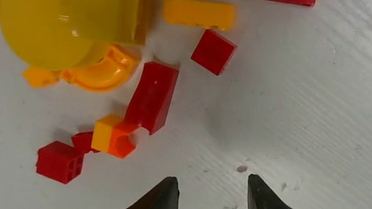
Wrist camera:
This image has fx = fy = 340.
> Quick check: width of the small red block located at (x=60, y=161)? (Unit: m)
around 0.025m
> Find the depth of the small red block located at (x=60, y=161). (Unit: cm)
around 19.0cm
